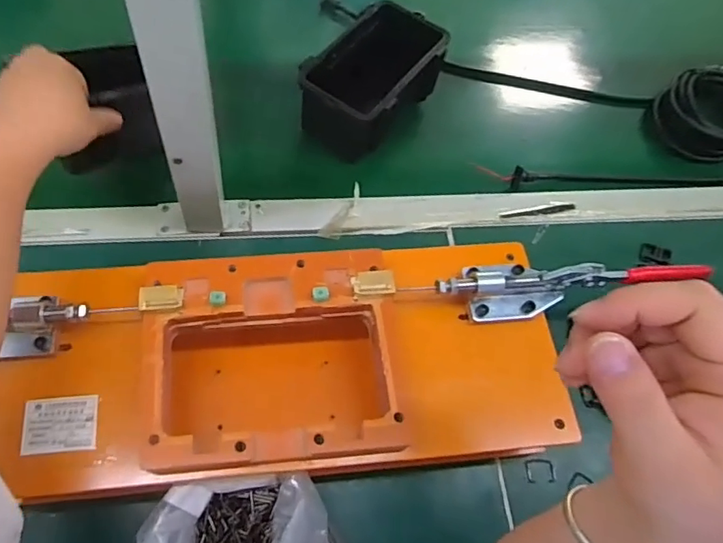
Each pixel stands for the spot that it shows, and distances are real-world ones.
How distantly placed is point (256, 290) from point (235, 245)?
0.473ft

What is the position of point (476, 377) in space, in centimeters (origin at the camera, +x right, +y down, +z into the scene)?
(9.3, 8.8, 43.8)

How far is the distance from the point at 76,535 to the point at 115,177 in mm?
390

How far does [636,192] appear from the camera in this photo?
637 millimetres

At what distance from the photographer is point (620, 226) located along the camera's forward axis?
0.624 m

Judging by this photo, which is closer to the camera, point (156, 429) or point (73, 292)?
point (156, 429)

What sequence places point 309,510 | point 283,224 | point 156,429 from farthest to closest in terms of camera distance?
point 283,224, point 309,510, point 156,429

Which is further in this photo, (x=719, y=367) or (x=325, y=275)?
(x=325, y=275)

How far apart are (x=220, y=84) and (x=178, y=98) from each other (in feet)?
1.671

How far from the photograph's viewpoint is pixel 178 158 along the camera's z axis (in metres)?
0.428

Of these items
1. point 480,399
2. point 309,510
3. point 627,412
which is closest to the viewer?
point 627,412

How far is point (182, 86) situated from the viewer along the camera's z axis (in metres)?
0.370

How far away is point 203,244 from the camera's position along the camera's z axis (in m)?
0.532

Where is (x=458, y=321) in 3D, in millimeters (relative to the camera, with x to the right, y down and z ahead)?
(80, 43, 452)

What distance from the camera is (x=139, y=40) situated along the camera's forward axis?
0.327m

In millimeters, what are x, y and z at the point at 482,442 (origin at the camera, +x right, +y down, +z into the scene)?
(96, 139, 428)

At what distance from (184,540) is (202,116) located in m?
0.327

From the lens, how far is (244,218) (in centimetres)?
54.7

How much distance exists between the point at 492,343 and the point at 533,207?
229 mm

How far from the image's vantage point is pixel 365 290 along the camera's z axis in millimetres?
415

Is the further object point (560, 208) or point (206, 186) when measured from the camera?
point (560, 208)

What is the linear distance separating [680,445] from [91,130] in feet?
1.407

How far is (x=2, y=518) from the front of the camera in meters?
0.268
